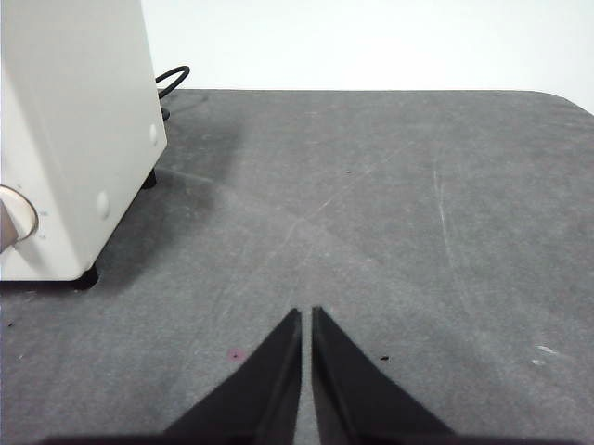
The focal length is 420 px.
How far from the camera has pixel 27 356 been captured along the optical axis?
24.6 cm

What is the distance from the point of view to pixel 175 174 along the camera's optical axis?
0.433 metres

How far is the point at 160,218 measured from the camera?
1.203 ft

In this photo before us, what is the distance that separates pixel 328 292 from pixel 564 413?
0.492 ft

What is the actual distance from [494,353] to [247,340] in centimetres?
14.9

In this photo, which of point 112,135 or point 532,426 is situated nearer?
point 532,426

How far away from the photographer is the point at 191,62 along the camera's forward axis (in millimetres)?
652

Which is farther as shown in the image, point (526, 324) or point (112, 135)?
point (112, 135)

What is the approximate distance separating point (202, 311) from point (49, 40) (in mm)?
179

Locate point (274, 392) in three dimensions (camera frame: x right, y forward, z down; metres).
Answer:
(-0.006, 0.077, 0.031)

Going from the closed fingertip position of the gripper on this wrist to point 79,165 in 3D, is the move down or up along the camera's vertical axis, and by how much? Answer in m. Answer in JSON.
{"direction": "up", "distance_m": 0.063}

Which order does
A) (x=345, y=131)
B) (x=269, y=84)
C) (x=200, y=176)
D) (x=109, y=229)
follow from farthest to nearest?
(x=269, y=84)
(x=345, y=131)
(x=200, y=176)
(x=109, y=229)

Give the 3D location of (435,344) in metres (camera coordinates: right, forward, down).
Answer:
(0.080, 0.257, 0.076)

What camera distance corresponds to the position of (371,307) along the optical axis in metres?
0.282

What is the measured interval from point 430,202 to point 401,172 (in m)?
0.061

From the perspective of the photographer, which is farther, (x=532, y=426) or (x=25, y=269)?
(x=25, y=269)

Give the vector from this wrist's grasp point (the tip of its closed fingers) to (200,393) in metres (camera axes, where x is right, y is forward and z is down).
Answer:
(-0.058, 0.105, 0.064)

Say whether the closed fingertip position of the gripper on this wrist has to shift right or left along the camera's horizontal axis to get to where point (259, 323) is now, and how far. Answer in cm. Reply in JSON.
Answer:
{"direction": "left", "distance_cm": 3.0}

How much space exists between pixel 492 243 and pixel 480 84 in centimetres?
43.0

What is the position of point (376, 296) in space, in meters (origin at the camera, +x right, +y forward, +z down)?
(0.050, 0.291, 0.052)

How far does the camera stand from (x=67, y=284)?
0.294 metres

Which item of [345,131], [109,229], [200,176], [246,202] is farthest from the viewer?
[345,131]

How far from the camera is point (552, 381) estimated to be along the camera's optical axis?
237mm

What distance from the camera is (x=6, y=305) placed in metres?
0.279

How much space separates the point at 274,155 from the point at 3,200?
0.290 metres

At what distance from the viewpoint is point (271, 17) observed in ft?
2.038

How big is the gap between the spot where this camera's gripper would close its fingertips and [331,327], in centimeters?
1.8
